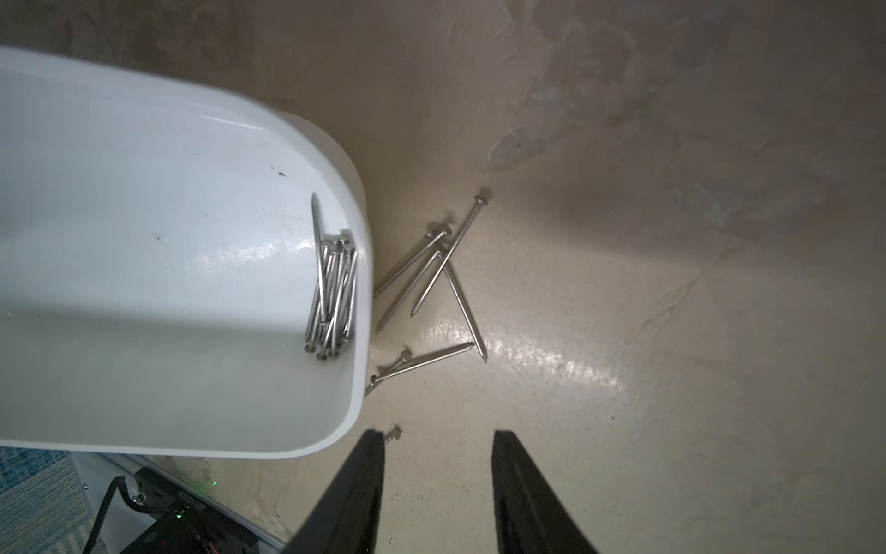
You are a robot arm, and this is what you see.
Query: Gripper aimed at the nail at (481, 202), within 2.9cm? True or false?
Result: false
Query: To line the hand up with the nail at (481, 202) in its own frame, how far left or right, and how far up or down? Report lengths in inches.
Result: Right: 0.8in, up: 1.9in.
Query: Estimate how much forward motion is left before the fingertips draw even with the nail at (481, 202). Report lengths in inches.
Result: Approximately 3.5in.
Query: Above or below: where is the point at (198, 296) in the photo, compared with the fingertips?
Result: Above.
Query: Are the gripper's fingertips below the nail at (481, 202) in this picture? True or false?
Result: True.
